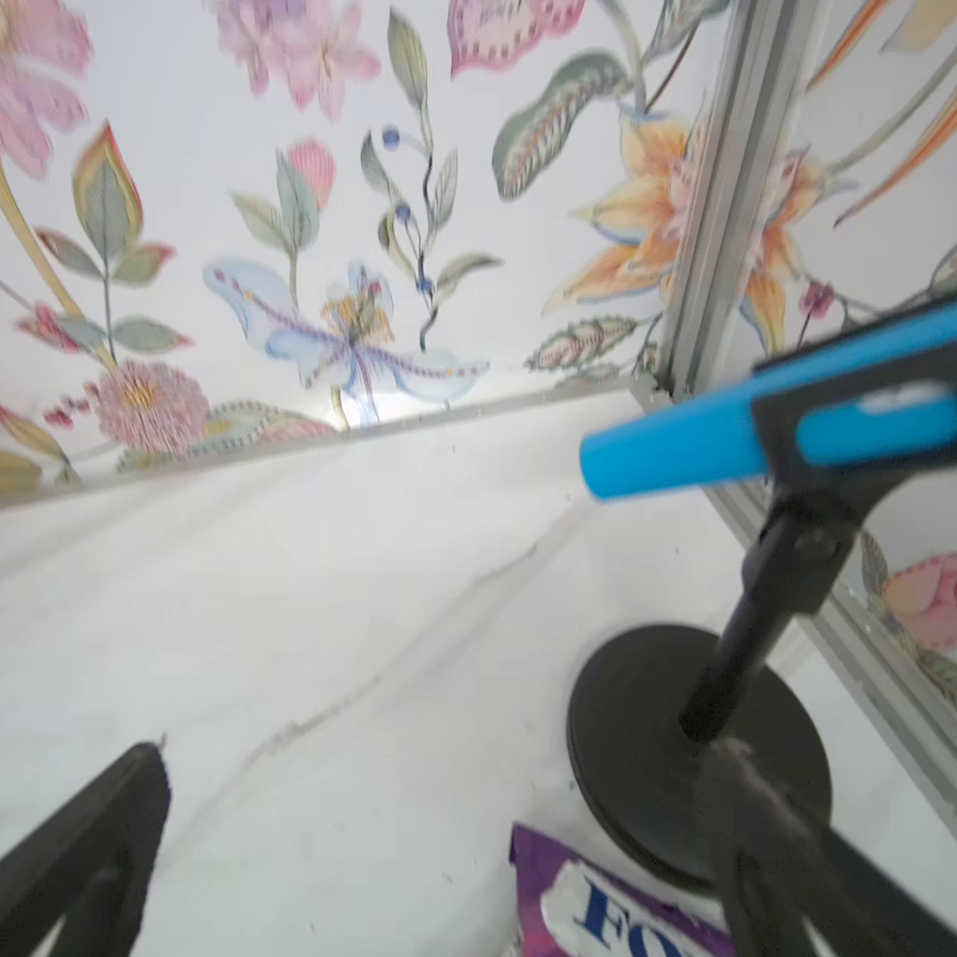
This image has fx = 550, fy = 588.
Relative to where the hand is now, is the black round-based stand @ (x=681, y=745) left or right?
=> right
gripper to the purple packet @ (x=595, y=914) move?? left right up down fwd back
Measure in cm.
=> right 6.2, then down 13.7, then forward 4.4
How far does the TCP still need to travel forward to reach the level of the black round-based stand @ (x=681, y=745)? Measure in cm. Just the number.
=> 10.5
